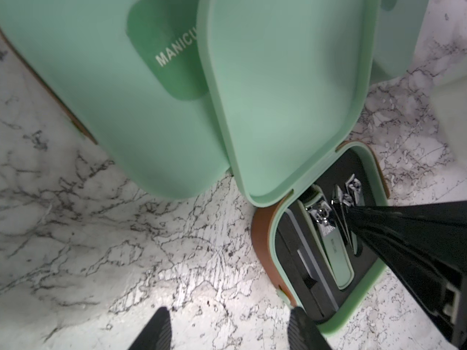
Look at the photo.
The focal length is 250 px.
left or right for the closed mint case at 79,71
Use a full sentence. The side of the gripper that the closed mint case at 79,71 is on is the left.
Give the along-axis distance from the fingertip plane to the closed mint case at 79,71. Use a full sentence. Looking down the gripper's axis, the fingertips are behind the closed mint case at 79,71 by 0.030 m.
